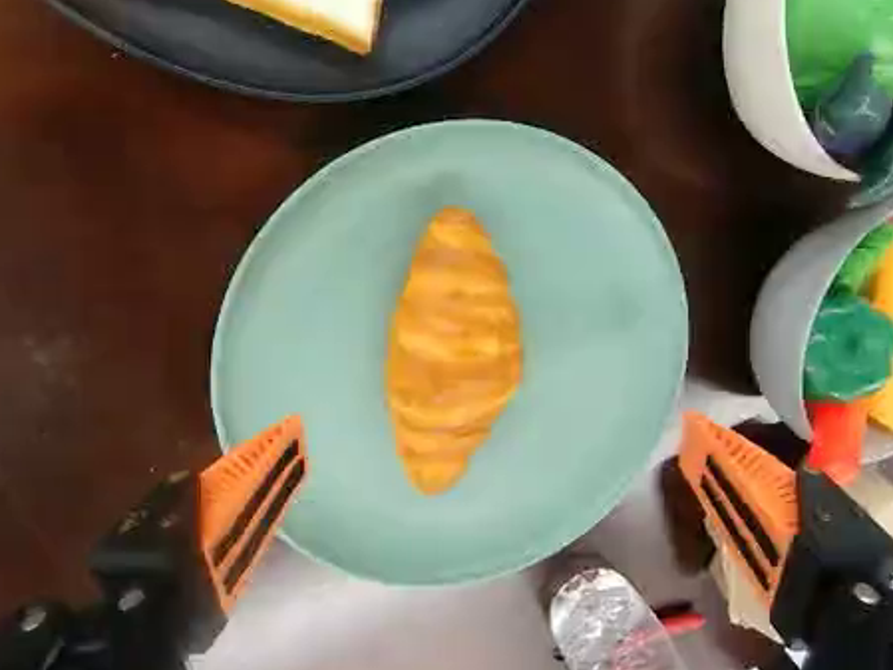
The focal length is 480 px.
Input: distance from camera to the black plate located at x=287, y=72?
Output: 20 cm
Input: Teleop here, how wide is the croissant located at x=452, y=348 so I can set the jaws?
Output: 6 cm
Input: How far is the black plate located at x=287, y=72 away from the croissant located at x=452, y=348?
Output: 14 cm
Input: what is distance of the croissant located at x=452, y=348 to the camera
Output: 22 cm
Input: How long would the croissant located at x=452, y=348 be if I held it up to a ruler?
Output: 14 cm
